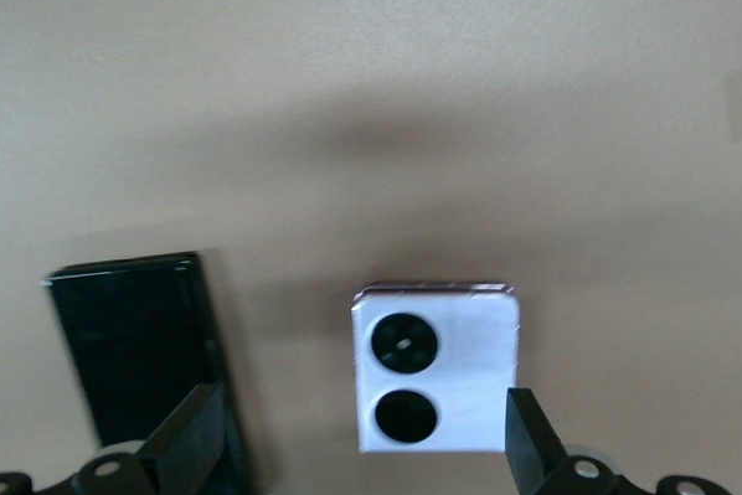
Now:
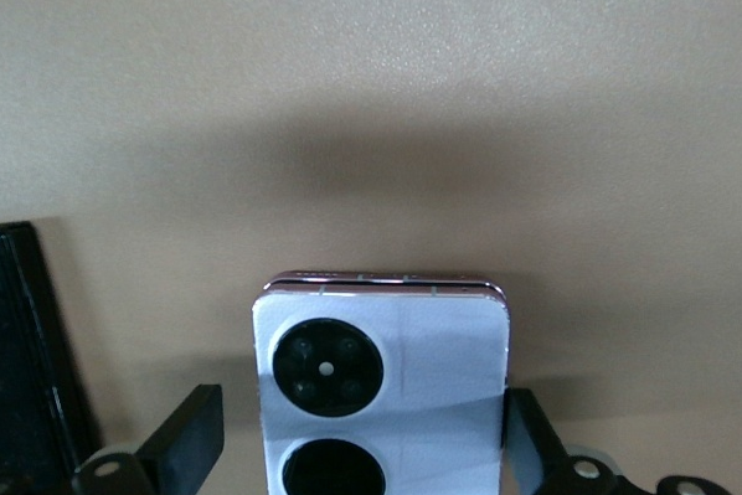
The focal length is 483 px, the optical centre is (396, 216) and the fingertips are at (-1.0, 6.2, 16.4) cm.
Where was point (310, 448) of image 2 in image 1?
[391, 395]
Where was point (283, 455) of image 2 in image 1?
[374, 400]
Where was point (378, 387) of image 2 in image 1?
[435, 354]
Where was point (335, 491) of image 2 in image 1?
[407, 422]
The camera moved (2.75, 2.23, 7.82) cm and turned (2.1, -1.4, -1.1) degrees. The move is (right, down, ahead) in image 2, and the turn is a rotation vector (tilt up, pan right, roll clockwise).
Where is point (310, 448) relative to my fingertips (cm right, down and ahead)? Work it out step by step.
In image 1: (391, 395)
Lens distortion: small
With the camera's turn undone = (391, 395) rotated by (-2.1, 1.4, 1.1) degrees = (399, 415)
Shift in x = 399 - 310 = 89 px
Pixels from centre = 399 - 396 = 3 px
Depth = (focal length · move right - pixels from centre · move ahead) / shift = (483 · 2.75 - 3 · 7.82) / 89 = (1328.25 - 23.46) / 89 = 1304.79 / 89 = 14.7 cm
Right of the camera = (x - centre x) · depth / focal length = (310 - 396) · 14.7 / 483 = -2.6 cm
Down from the camera = (y - centre y) · depth / focal length = (448 - 216) · 14.7 / 483 = 7.1 cm
From the fingertips = (right, down, depth) - fingertips = (-2.6, 7.1, 14.7) - (-1.0, 6.2, 16.4) = (-1.6, 0.9, -1.7) cm
Would closing now pinch that exact spot? yes
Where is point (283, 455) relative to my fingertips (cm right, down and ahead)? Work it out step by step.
In image 1: (374, 400)
Lens distortion: small
With the camera's turn undone = (374, 400) rotated by (-2.1, 1.4, 1.1) degrees = (382, 420)
Shift in x = 382 - 283 = 99 px
Pixels from centre = 382 - 396 = -14 px
Depth = (focal length · move right - pixels from centre · move ahead) / shift = (483 · 2.75 - (-14) · 7.82) / 99 = (1328.25 - (-109.48)) / 99 = 1437.73 / 99 = 14.5 cm
Right of the camera = (x - centre x) · depth / focal length = (283 - 396) · 14.5 / 483 = -3.4 cm
Down from the camera = (y - centre y) · depth / focal length = (455 - 216) · 14.5 / 483 = 7.2 cm
From the fingertips = (right, down, depth) - fingertips = (-3.4, 7.2, 14.5) - (-1.0, 6.2, 16.4) = (-2.4, 1.0, -1.9) cm
Would closing now pinch that exact spot? maybe
